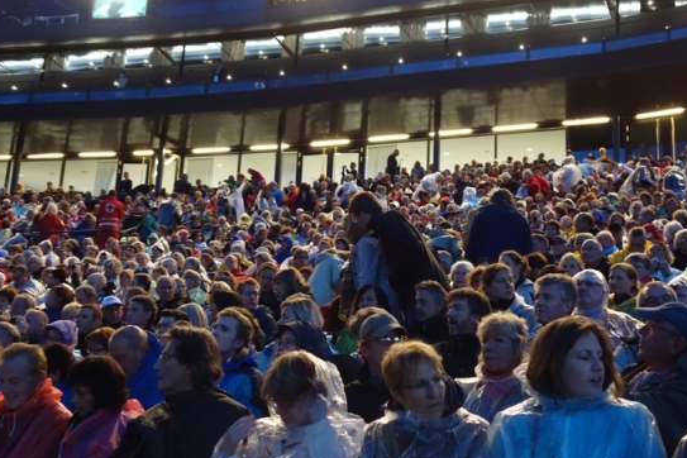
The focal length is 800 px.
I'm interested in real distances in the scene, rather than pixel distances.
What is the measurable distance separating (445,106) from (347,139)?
4.93m

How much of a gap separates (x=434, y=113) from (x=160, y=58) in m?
10.8

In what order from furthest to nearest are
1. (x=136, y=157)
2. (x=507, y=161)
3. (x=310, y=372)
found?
(x=136, y=157) → (x=507, y=161) → (x=310, y=372)

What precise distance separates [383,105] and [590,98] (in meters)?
6.48

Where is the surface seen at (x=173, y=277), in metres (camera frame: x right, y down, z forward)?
(-2.16, 0.62, 10.41)

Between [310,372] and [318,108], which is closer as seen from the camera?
[310,372]

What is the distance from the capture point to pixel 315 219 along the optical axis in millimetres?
17616

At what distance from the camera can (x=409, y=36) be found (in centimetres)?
2620

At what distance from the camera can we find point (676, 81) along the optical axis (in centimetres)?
2177

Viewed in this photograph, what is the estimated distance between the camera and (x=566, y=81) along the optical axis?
22.6 m

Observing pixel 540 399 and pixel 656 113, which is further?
pixel 656 113

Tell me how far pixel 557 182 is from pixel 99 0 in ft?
70.8

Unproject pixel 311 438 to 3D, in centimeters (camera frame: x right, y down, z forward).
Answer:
(-15, 103, 401)

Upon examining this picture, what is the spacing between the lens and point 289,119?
90.6 feet

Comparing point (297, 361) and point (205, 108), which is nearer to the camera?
point (297, 361)

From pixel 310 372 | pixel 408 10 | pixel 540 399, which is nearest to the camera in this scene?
pixel 540 399

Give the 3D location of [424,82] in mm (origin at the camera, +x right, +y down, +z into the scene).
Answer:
(2490, -4495, 24351)

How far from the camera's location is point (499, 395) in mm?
4120

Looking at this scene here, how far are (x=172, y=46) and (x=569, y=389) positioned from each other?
28.4m

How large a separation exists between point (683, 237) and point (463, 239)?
2467 mm

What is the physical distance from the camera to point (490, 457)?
3.37m

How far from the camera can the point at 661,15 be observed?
22.0 m

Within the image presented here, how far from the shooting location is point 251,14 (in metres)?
28.0
